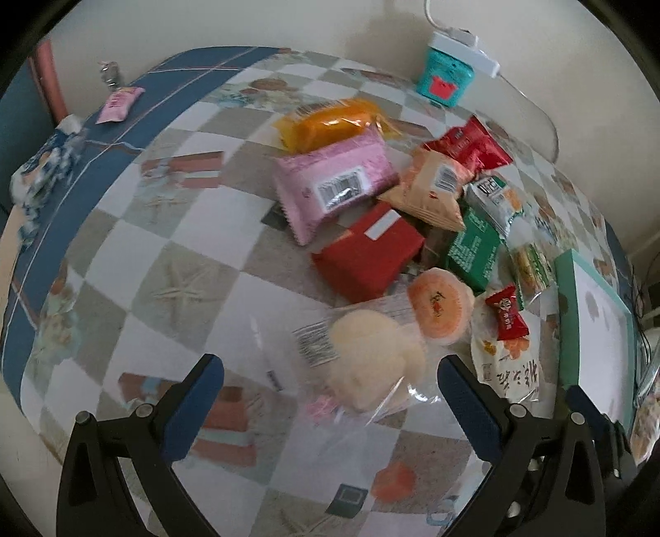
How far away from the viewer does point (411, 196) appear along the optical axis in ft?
0.55

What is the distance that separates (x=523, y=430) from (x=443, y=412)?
103 millimetres

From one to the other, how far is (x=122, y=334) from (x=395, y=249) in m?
0.19

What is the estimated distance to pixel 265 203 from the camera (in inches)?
7.15

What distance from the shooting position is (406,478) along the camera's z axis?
123mm

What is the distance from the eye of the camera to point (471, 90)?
0.31 metres

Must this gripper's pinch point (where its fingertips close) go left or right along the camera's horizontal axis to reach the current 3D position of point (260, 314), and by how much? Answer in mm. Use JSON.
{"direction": "left", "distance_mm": 42}

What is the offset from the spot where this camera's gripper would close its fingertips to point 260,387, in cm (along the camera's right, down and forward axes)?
(-3.9, 2.5, 0.4)

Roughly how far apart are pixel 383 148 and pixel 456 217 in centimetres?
7.6

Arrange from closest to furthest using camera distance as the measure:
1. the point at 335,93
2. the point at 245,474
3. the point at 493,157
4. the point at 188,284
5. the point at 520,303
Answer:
the point at 245,474, the point at 188,284, the point at 520,303, the point at 493,157, the point at 335,93

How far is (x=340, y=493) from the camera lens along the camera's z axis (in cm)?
11.5

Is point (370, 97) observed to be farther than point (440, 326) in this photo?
Yes

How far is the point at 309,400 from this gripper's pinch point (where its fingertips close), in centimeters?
3.5

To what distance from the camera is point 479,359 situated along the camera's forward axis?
148 millimetres

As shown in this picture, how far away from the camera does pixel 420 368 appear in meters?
0.12

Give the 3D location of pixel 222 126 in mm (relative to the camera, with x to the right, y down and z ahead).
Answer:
(-112, -166, 213)

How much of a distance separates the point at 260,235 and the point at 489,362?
0.603ft

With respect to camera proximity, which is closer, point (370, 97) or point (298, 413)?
point (298, 413)

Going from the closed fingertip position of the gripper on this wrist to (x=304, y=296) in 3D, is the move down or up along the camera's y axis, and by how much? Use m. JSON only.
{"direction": "up", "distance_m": 0.027}

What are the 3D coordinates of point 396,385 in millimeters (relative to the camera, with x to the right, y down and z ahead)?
(30, 45, 103)

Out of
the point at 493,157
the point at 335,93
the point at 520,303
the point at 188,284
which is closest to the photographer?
the point at 188,284

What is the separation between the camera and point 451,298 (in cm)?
13.5

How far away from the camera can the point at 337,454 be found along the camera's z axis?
0.412 ft

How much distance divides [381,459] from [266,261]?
148mm

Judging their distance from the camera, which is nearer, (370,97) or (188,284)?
(188,284)

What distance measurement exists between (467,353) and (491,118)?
0.46 m

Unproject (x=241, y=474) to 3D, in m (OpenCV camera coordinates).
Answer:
(-0.051, 0.112, 0.112)
